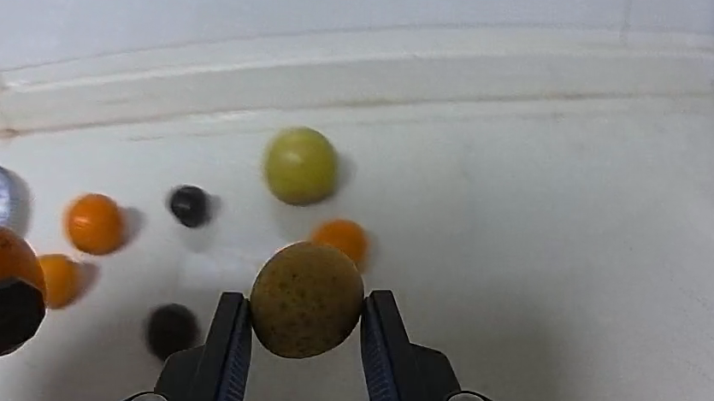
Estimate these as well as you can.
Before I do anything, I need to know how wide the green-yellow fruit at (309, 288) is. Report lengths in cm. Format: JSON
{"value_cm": 2.5}

